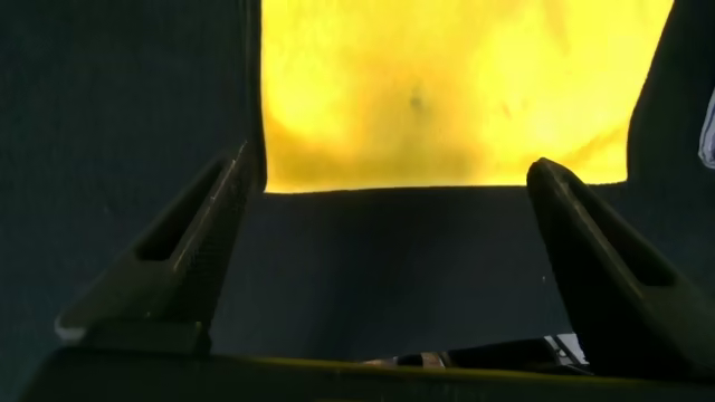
From this vantage point, how far off is the spot at <679, 117> (cm)? 30 cm.
Can you tell if the spot at <229, 293> is closer to the camera than the spot at <399, 101>? No.
depth from camera for the spot at <190, 375>
(Unit: cm) 5 cm.
In this picture, how far from the camera is the spot at <404, 60> (cm)? 23 cm.
Can you tell how far the spot at <226, 84> is from the camera (cm)? 23 cm.
What's the depth of the spot at <651, 190> in this frame (cm)? 33 cm.
